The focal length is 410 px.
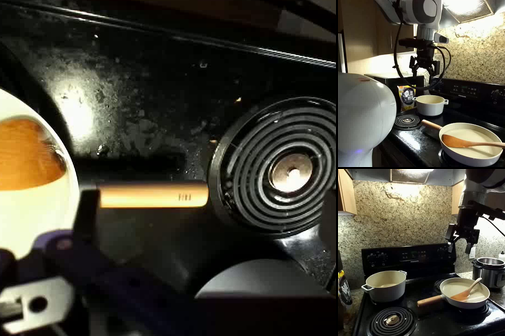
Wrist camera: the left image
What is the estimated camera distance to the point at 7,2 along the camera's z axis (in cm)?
40.9

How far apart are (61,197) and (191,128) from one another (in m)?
0.186

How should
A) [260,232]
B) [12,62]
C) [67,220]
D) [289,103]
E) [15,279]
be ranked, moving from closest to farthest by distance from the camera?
1. [15,279]
2. [12,62]
3. [67,220]
4. [289,103]
5. [260,232]

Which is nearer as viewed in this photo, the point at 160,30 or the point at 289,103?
the point at 160,30

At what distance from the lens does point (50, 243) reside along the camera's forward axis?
0.113 meters

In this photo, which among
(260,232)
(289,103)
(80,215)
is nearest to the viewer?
(80,215)

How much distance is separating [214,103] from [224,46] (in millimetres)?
71

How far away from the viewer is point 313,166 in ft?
1.919

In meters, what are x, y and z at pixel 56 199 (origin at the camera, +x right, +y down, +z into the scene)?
(-0.137, 0.039, 0.492)

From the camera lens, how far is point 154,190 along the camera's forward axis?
1.600 feet

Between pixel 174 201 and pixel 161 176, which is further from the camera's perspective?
pixel 161 176

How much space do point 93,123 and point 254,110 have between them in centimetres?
20.8

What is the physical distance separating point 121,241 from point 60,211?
0.122 metres

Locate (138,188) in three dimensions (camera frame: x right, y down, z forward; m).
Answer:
(-0.036, 0.024, 0.484)

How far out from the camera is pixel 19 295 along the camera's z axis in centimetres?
10.8

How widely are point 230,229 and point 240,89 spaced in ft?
0.695

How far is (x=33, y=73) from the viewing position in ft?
1.470

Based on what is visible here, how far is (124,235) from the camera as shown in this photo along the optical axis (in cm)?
57.7

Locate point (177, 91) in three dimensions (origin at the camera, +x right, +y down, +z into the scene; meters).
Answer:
(0.012, -0.094, 0.504)

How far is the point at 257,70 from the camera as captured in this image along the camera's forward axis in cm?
51.8

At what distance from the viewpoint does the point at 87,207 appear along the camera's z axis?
138mm

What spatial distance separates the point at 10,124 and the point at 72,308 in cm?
36.4

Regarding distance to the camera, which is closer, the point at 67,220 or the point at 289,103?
the point at 67,220
